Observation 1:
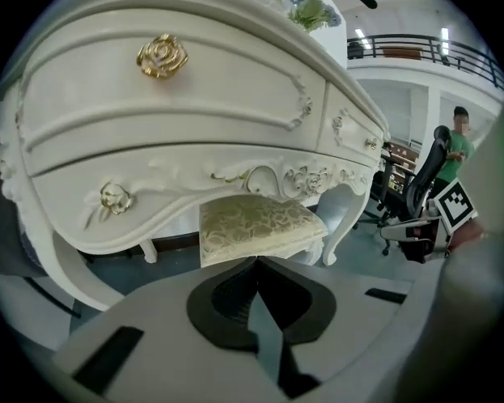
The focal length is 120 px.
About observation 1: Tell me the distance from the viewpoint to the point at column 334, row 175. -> The point at column 334, row 175 sits about 207 mm away.
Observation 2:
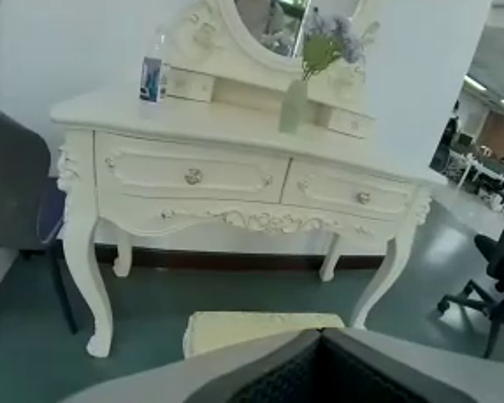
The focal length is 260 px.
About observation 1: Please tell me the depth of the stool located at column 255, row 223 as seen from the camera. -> Around 279 mm.
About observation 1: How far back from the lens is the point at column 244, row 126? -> The depth is 100 mm.
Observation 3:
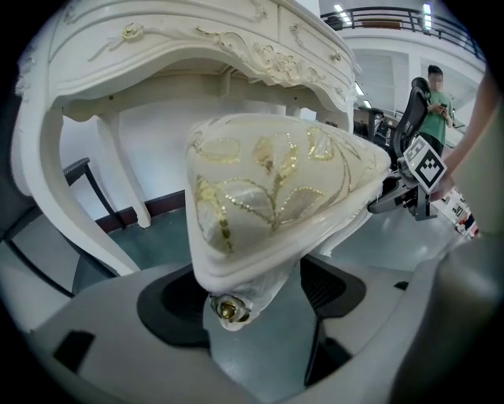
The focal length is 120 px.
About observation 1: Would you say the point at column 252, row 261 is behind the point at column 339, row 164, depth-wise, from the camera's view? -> no
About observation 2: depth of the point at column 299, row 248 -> Around 1244 mm.
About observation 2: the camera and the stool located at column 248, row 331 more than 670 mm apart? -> no
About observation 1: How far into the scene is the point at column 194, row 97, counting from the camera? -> Maybe 68 mm.
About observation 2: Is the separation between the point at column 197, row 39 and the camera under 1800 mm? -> yes
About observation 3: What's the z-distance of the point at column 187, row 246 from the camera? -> 486 mm or so.
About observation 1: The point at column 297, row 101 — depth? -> It's 110 mm away.
